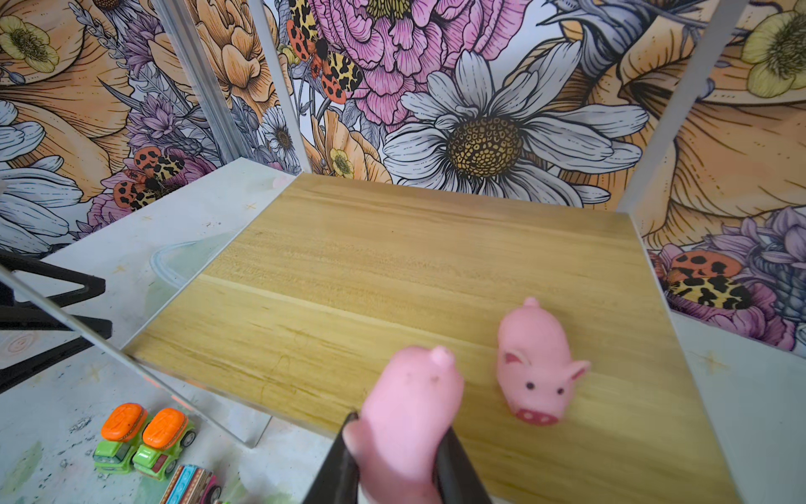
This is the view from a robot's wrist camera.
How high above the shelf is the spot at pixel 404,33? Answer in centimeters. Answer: 7.9 cm
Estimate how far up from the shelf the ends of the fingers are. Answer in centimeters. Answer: 3.4 cm
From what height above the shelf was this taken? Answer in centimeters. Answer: 13.6 cm
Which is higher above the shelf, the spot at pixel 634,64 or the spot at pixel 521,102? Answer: the spot at pixel 634,64
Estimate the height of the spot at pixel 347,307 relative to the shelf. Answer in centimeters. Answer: 0.0 cm
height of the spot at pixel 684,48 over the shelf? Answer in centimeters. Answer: 7.5 cm
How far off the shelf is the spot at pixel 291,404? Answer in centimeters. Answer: 0.0 cm
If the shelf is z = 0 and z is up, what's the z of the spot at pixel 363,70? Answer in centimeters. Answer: 3.6 cm
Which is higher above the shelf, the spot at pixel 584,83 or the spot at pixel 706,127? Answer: the spot at pixel 584,83
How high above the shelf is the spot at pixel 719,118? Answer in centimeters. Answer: 3.0 cm
